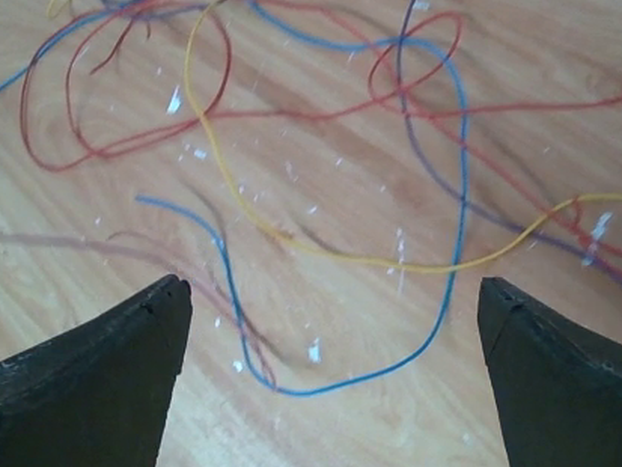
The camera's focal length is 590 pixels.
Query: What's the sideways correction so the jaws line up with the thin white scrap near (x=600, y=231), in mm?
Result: right 126 millimetres
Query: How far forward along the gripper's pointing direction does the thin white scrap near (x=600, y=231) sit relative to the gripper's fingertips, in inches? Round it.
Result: 3 inches
